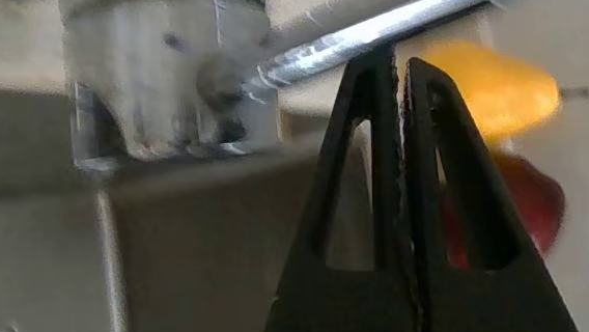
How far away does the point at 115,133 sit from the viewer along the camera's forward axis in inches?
5.56

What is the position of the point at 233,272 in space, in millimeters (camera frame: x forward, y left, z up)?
(462, 39, -70)

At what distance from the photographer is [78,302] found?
1.572ft

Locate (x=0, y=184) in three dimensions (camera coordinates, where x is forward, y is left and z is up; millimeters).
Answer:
(395, 167, -10)

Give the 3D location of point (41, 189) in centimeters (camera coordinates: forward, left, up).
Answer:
(44.4, 16.1, -1.4)

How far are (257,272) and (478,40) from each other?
23.8 cm

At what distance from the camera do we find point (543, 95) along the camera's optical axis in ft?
1.378

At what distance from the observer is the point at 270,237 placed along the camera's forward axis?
1.478ft

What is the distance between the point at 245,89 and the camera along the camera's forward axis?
13.6 cm

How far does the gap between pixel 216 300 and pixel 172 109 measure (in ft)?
1.141

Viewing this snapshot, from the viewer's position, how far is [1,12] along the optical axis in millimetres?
184

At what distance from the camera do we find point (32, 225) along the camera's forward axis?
0.456m

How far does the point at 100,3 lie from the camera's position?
14.1 centimetres

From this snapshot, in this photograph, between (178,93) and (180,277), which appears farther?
(180,277)

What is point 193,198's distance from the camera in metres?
0.479

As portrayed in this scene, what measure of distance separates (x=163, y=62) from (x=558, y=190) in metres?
0.339

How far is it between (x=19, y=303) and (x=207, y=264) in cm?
11.9

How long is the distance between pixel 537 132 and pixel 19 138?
0.354 m

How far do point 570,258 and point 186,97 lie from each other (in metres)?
0.402
